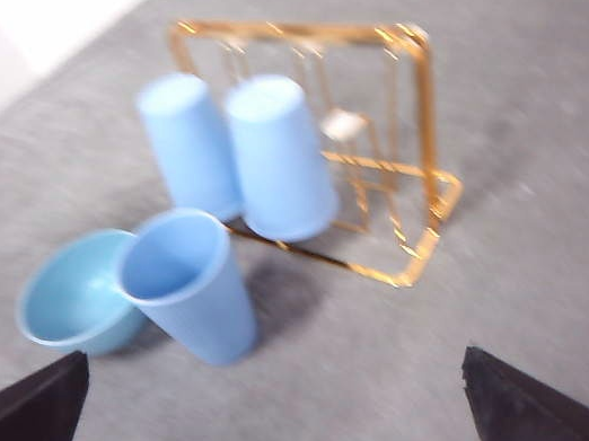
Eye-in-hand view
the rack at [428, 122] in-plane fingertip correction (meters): 0.106 right, 0.023 up
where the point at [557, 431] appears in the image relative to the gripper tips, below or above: below
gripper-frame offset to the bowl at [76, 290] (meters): 0.186 left, 0.141 down, 0.325 forward
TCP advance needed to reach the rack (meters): 0.258
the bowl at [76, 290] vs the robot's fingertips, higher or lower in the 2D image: higher
